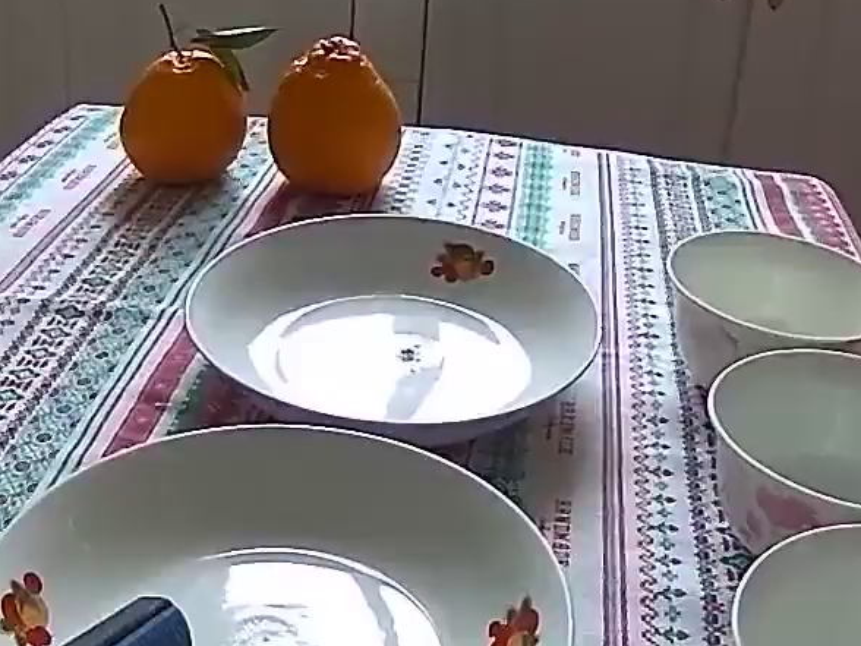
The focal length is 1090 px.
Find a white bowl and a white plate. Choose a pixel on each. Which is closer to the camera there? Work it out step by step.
White bowl: pixel (822, 440), depth ≈ 43.5 cm
White plate: pixel (432, 333), depth ≈ 51.7 cm
Depths: 43.5 < 51.7
Answer: white bowl
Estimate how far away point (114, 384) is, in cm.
45.4
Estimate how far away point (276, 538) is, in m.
0.37
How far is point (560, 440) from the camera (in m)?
0.46
